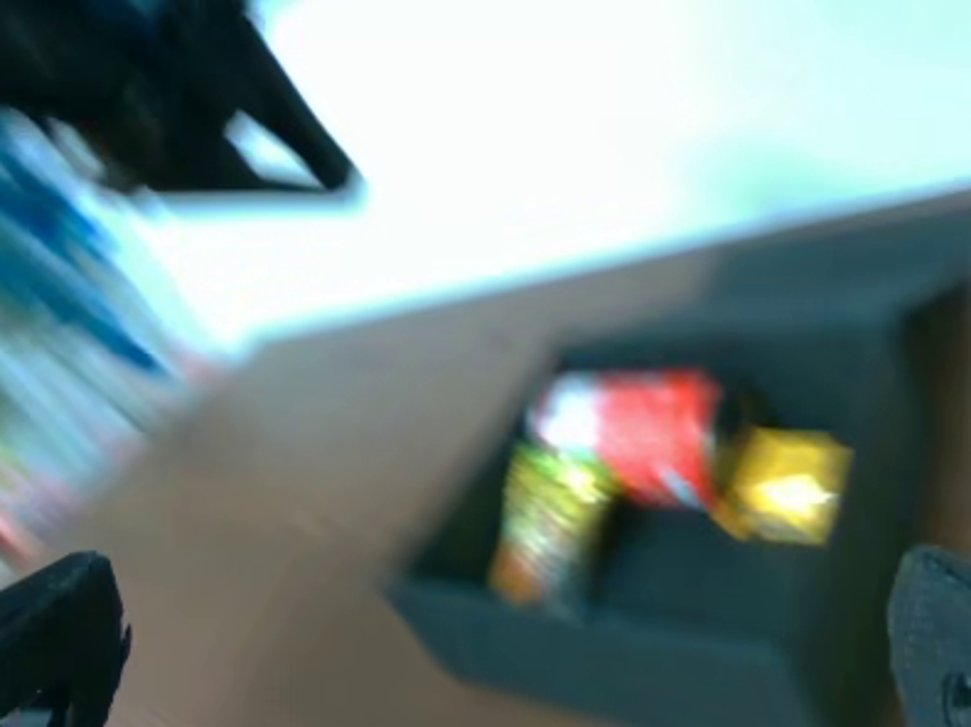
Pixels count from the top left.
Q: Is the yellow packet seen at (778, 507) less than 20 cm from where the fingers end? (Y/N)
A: N
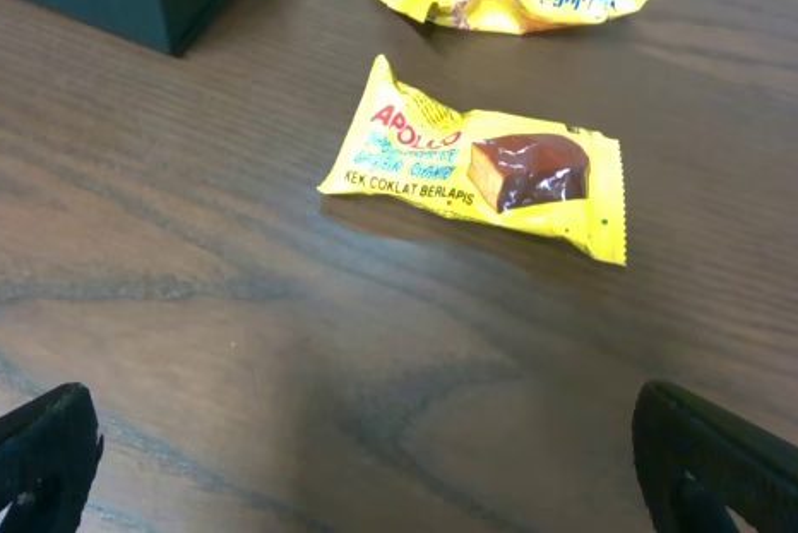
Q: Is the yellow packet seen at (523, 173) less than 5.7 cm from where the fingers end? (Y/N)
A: N
